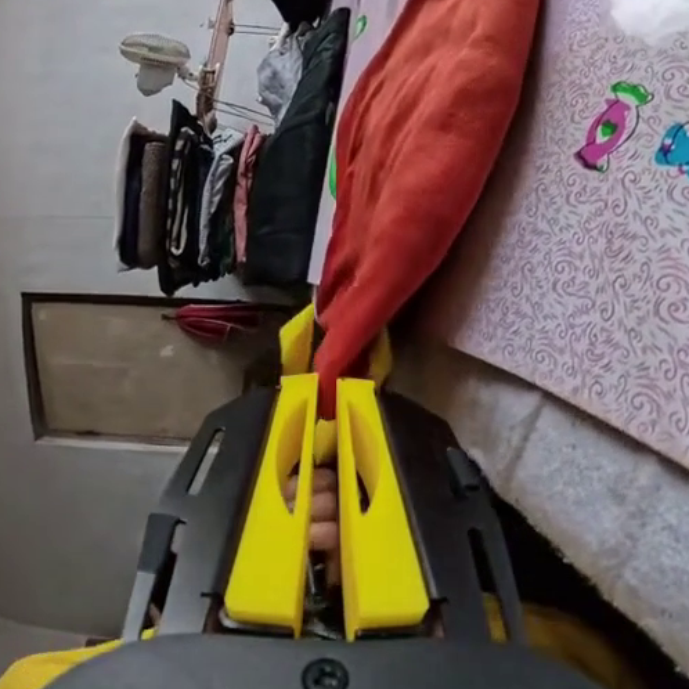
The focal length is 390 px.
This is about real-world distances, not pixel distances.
Measured point to point, point (245, 329) and point (115, 547) are 1.95 meters apart.
The scene depth at point (210, 356) is 2.20 meters.
The estimated depth of point (245, 329) from the camera is 2.12 meters.
The actual distance between point (655, 306) and point (22, 252) is close to 2.56 meters.
Point (198, 410) lies at a distance from point (210, 356) of about 0.36 meters.
Point (198, 410) appears at a camera distance of 2.26 meters.
Point (22, 252) is at a depth of 1.72 meters.
